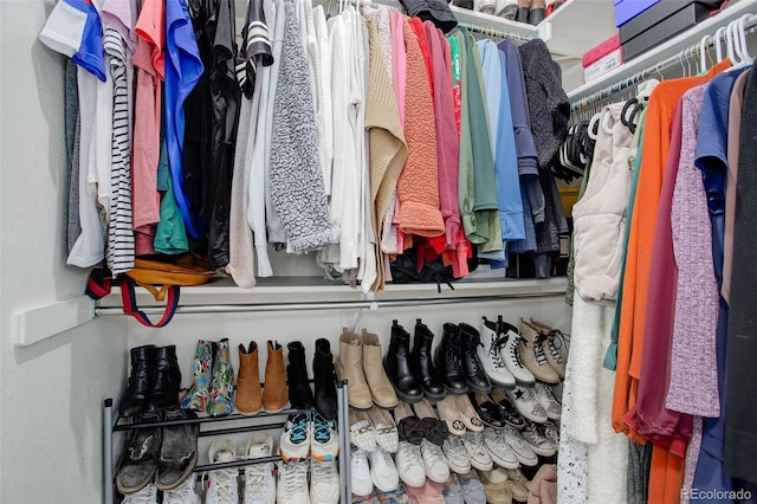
1. What's the as-the-crow-flies distance from the ankle boot at 324,380 to the tan boot at 353,370?
8.6 cm
